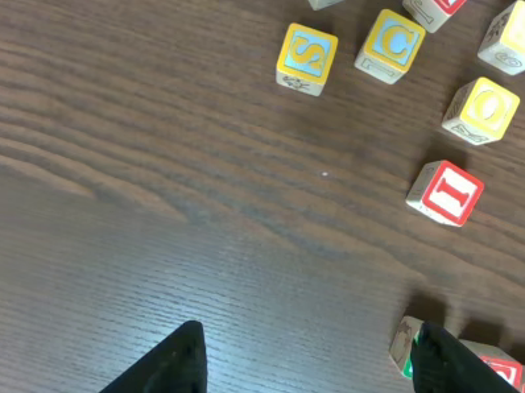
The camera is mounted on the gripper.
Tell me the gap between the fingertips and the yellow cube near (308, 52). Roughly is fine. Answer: The distance from the fingertips to the yellow cube near (308, 52) is 19 centimetres.
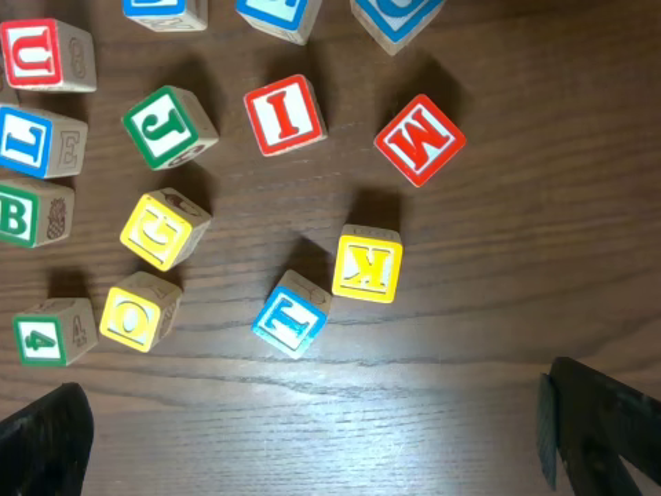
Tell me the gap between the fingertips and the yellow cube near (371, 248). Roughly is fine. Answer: The distance from the fingertips to the yellow cube near (371, 248) is 13 centimetres.
